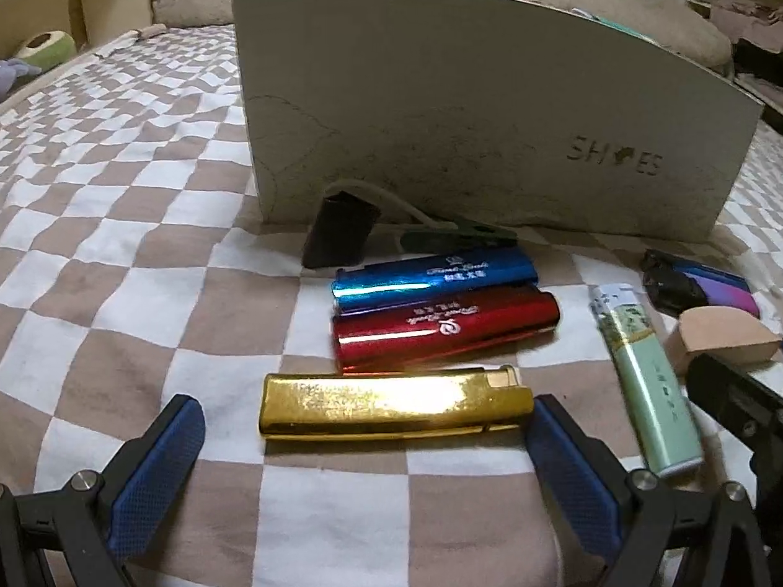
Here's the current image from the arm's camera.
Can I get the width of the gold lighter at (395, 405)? About 1.9 centimetres, judging by the image.
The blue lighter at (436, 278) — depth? 13.6 centimetres.
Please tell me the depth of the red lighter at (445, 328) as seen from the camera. About 11.9 centimetres from the camera.
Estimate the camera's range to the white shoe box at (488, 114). Around 14.4 centimetres.
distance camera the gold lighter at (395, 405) The camera is 9.9 centimetres from the gold lighter at (395, 405).
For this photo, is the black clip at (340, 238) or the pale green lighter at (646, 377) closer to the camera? The closer one is the pale green lighter.
